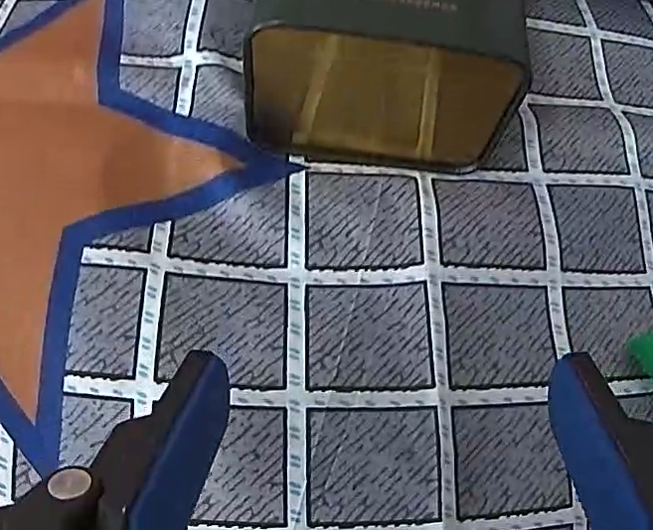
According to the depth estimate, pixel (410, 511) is 6.3 inches from the camera.
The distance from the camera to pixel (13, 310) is 6.7 inches.
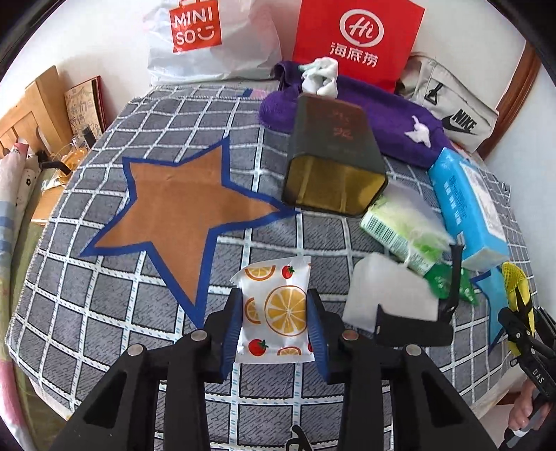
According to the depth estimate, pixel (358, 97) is 13.9 inches from the camera.
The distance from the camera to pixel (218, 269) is 6.0 inches.
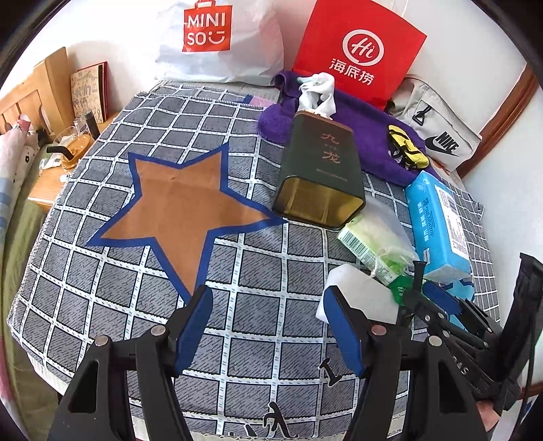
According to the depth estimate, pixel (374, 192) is 10.5 inches from the camera.
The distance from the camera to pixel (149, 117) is 9.2 inches.
